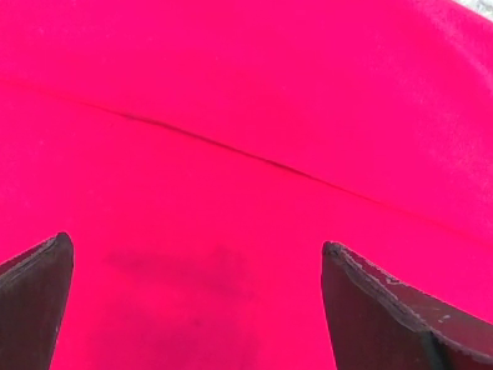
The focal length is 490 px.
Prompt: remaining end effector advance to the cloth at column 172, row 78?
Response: 13.0 cm

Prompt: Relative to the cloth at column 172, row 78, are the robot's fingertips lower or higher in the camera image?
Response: lower

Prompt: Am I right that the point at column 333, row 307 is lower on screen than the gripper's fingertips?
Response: yes

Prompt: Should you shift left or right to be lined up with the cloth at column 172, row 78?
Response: left

